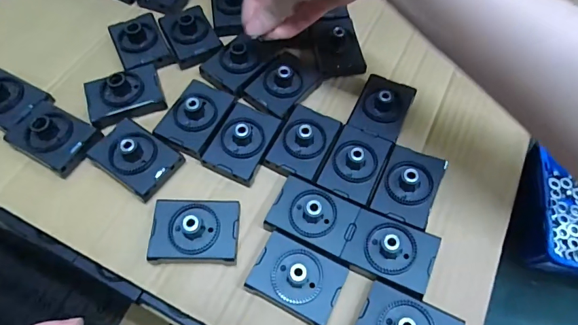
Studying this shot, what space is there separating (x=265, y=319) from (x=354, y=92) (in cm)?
19.6

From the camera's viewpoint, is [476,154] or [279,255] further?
[476,154]

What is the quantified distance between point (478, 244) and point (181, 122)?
234mm

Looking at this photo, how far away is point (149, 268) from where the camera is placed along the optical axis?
0.275 meters

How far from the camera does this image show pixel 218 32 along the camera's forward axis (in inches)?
13.98

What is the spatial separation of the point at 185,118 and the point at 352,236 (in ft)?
0.514

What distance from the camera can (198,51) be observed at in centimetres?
33.9

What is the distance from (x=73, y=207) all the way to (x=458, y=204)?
28.2cm

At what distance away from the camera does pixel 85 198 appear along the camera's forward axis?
0.297 metres

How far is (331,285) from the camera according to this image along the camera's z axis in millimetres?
258

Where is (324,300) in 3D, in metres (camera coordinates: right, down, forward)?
(0.023, 0.088, 0.254)

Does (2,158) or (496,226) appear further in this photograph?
(2,158)

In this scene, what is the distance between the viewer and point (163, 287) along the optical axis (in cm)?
27.1

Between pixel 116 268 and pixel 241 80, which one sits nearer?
pixel 116 268

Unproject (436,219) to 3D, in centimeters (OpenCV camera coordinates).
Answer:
(10.7, 4.2, 28.2)

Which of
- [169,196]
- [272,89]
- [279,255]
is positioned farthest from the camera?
[272,89]

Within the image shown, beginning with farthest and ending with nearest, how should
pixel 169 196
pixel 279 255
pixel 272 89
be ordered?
1. pixel 272 89
2. pixel 169 196
3. pixel 279 255

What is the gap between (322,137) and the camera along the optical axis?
0.305 metres

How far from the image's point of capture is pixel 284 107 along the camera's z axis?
0.318 m

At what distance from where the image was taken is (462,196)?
0.286 metres

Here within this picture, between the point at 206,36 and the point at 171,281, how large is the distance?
20.7cm

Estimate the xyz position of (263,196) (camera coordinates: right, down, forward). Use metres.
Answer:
(-0.019, 0.026, 0.302)

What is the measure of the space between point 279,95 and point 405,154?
0.112 meters
